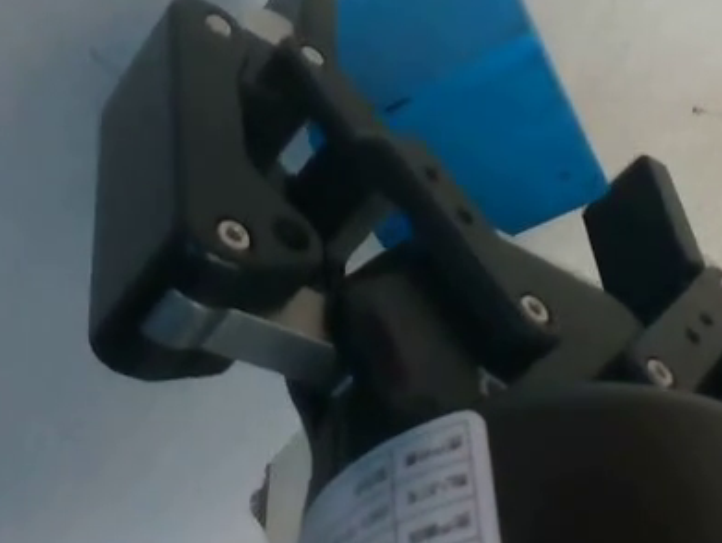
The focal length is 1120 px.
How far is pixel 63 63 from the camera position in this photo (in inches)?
10.30

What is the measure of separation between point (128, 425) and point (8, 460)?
0.139ft

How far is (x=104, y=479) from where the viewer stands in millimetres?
373

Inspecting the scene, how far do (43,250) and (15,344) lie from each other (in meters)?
0.04

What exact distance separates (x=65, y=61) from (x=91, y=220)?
50 millimetres

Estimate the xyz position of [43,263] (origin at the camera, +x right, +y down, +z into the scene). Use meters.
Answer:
(-0.087, -0.002, 0.304)

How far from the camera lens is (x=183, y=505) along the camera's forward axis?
387 mm

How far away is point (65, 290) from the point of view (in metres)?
0.31

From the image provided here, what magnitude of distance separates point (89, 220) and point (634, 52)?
0.15 meters

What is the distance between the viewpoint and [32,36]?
0.26 m

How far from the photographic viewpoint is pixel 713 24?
27.7cm

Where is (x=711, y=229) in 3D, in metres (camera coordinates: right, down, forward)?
(0.099, -0.012, 0.325)

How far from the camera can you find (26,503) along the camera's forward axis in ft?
1.24

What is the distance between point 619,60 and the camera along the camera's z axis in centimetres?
28.1

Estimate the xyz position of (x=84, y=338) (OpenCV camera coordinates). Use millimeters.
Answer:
(-81, 20, 326)

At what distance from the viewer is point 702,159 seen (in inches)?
12.06
